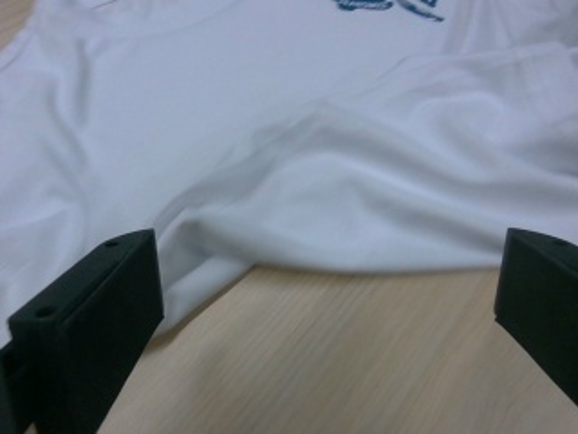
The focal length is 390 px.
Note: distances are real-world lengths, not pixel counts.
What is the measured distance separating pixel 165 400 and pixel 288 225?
0.08 meters

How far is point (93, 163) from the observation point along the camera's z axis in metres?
0.17

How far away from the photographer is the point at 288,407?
127 mm

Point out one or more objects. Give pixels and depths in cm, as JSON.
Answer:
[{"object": "shirt", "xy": [320, 136], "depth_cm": 18.2}]

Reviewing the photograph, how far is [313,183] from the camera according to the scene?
0.17 metres

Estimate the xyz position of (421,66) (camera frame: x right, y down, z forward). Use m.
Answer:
(0.064, -0.073, 0.188)

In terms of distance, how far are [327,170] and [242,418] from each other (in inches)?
4.04

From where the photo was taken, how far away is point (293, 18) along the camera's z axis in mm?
226

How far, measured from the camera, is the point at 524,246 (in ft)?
0.27

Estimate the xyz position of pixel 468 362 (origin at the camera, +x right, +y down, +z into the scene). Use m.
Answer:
(0.063, 0.051, 0.134)

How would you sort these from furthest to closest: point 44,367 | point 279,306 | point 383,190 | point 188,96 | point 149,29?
point 149,29
point 188,96
point 383,190
point 279,306
point 44,367

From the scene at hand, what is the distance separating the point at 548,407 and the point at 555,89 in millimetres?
129

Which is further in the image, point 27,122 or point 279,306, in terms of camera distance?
point 27,122

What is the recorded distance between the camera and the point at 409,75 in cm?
18.6

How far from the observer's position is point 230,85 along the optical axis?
19.8cm

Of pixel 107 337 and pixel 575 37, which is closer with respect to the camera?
pixel 107 337

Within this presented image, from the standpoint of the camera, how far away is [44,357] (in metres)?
0.06

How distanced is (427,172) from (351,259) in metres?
0.05
